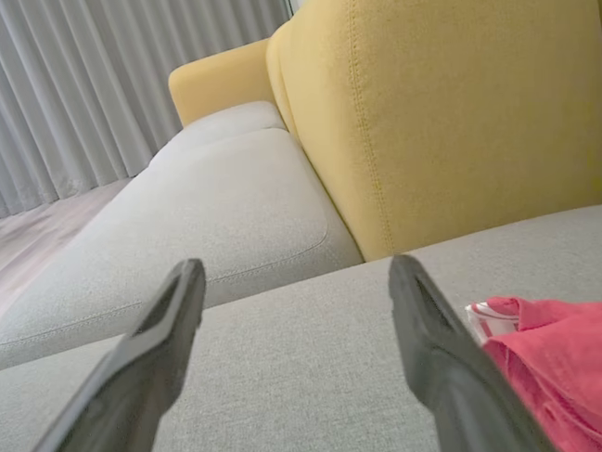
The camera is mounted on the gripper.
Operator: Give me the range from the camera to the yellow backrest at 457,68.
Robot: 0.49 m
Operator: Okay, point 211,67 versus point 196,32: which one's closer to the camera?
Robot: point 211,67
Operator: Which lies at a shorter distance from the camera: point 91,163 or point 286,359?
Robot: point 286,359
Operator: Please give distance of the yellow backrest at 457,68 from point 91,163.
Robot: 3.70 m
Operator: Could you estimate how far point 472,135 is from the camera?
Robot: 0.51 m
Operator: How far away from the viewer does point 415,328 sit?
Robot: 0.08 m
